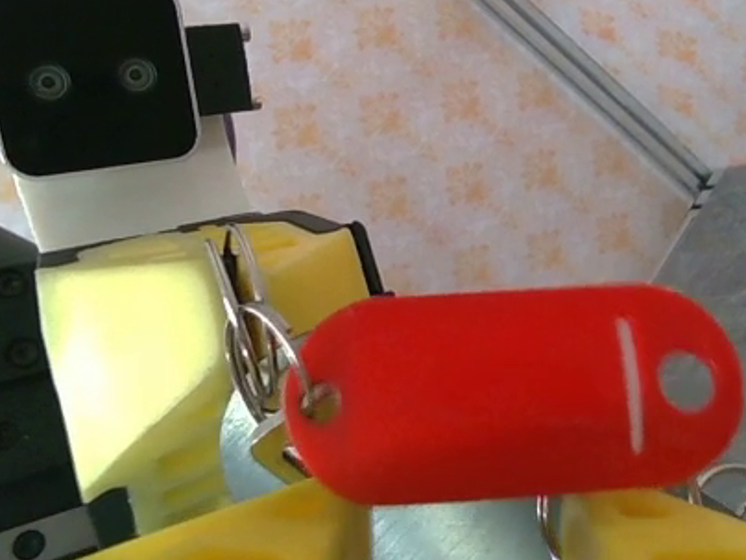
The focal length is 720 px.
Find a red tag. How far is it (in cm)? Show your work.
Position in the image: (506, 390)
Edges: (284, 406), (745, 382)
Span in the image = sqrt((745 - 284)^2 + (406 - 382)^2) = 462 px
Real span ≈ 4.6 cm
Distance = focal length * real span / span in the image = 720 * 4.6 / 462 = 7.2 cm
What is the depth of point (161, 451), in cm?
9.9
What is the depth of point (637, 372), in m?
0.069
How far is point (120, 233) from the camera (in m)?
0.167
